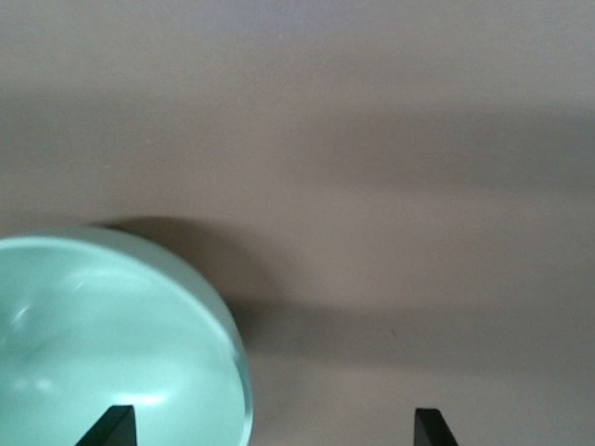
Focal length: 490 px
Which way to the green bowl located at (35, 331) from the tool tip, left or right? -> Left.
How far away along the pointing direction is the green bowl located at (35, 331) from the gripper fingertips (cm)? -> Around 6.7 centimeters.
